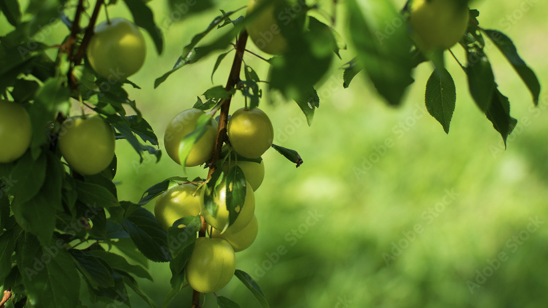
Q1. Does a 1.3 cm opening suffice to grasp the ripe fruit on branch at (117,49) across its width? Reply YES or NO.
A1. NO

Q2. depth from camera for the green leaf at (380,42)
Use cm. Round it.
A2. ~37 cm

